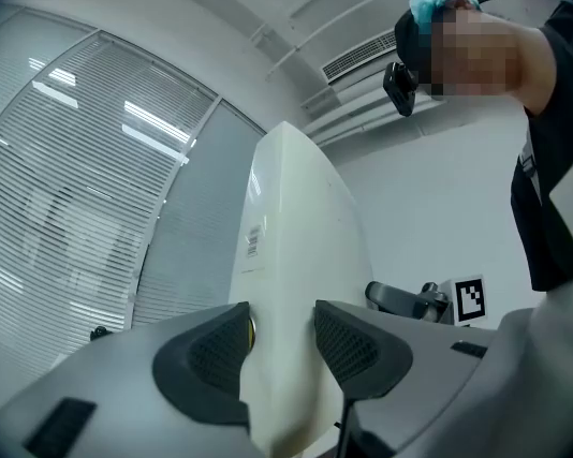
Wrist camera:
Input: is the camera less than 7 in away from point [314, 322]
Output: yes
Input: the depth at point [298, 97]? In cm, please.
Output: around 177.5 cm
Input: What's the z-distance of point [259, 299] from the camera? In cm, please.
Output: around 10.0 cm
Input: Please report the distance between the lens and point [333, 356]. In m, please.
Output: around 0.076 m
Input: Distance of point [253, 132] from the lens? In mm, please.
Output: around 1156 mm
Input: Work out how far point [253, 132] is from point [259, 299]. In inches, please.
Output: around 53.3 in
